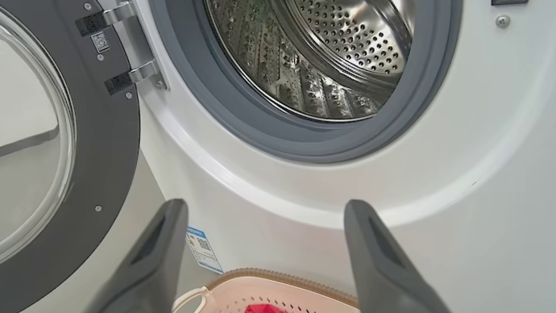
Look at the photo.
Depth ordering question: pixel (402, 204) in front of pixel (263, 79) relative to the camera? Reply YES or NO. YES
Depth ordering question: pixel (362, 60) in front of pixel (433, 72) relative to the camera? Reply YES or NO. NO
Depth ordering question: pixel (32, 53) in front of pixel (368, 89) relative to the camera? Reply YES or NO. YES
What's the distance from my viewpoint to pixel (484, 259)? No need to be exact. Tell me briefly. I'd say 35 centimetres.
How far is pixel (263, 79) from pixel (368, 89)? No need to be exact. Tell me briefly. Best guess: 17 centimetres.
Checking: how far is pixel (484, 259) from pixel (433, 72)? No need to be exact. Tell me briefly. ~17 centimetres
